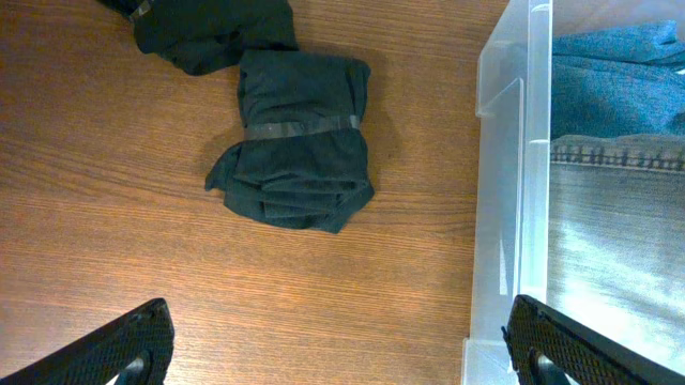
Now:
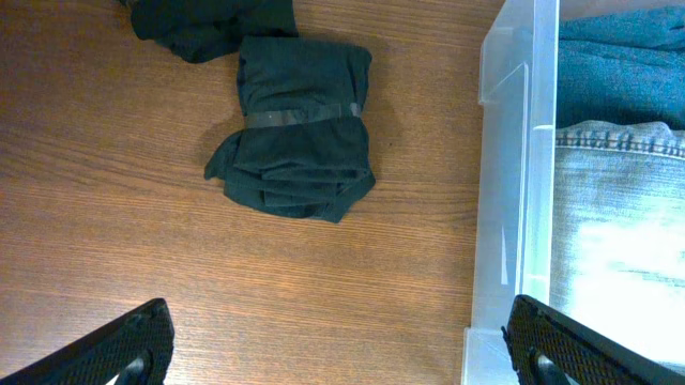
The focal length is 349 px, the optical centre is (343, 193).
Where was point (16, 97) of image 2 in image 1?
[20, 109]
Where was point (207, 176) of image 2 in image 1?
[207, 187]
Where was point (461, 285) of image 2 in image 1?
[460, 295]
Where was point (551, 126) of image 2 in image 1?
[546, 141]
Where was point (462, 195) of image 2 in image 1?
[460, 206]
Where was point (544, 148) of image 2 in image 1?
[539, 161]
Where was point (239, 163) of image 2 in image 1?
[239, 174]
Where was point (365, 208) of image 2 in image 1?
[364, 218]
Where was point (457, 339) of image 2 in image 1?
[456, 350]
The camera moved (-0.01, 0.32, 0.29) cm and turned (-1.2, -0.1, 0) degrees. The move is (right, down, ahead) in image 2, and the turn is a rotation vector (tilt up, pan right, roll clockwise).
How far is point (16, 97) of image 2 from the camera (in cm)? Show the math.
In image 1: (20, 109)
Lens distortion: small
Corrected for the turn = (20, 109) rotated by (1.2, 0.1, 0) degrees = (19, 101)
Shift in y = 101 - 97 = 4 px, too small to triangulate
Estimated depth ~ 33.1 cm
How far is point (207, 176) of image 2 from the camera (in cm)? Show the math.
In image 1: (207, 187)
Lens distortion: small
Corrected for the turn = (207, 187) rotated by (1.2, 0.1, 0) degrees = (208, 180)
Shift in y = 180 - 176 = 4 px, too small to triangulate
Estimated depth ~ 30.3 cm
